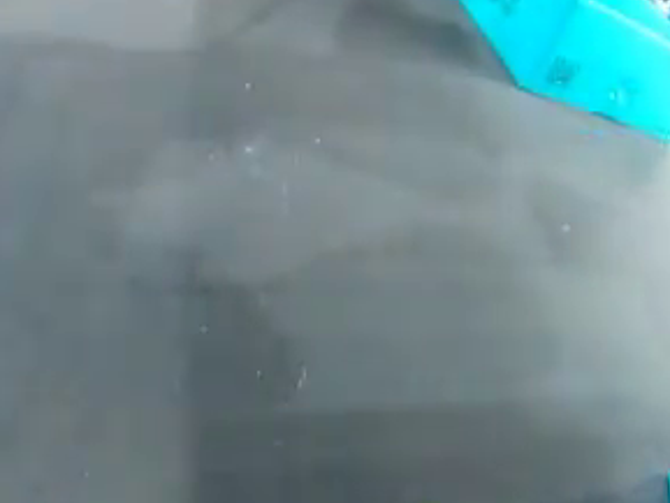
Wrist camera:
Query: what's the gap in depth from pixel (216,413) to pixel (641,443)
Roughly is fine. Say it as you would aloud.
Result: two inches
Query: Let me know the depth of pixel (497,351). Roughly is fine. Say it as you would aloud.
Result: twelve inches
Query: Distance of pixel (49,265) relative to pixel (82,367)? Roughly is fine. Say it as you would aloud.
Result: three inches
Query: depth from camera for pixel (82,367)
Roughly is fine. Say it as you would aloud.
Result: nine inches
Query: What is the distance between the camera and pixel (49,265)? Roughly is fine. Say it as you would aloud.
Result: ten inches
Query: Pixel (365,425) is how far from the camera? Roughly is fine. Say it as you would aloud.
Result: ten inches
Query: Determine the distance from pixel (641,443) to pixel (365,425). Roughly is fine. Say it as you would aloud.
Result: nine inches
Query: i need the depth for pixel (367,402)
Roughly is fine. Say it as you would aloud.
Result: ten inches
